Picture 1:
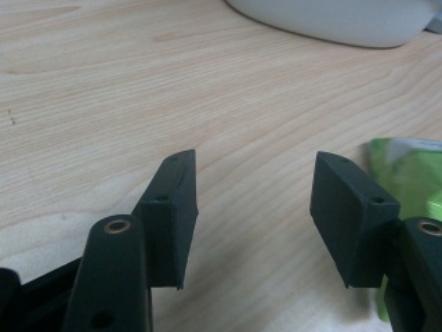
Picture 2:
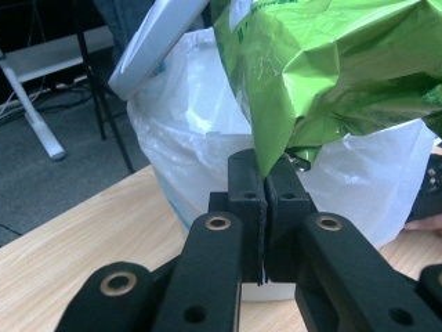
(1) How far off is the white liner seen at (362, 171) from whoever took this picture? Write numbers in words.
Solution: seven inches
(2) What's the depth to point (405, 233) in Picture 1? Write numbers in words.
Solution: three inches
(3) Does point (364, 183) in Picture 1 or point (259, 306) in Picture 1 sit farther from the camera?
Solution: point (259, 306) in Picture 1
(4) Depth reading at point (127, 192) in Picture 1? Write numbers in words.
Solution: six inches
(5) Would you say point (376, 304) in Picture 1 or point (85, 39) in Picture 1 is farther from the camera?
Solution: point (85, 39) in Picture 1
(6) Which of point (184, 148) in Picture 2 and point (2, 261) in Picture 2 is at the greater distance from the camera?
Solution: point (2, 261) in Picture 2
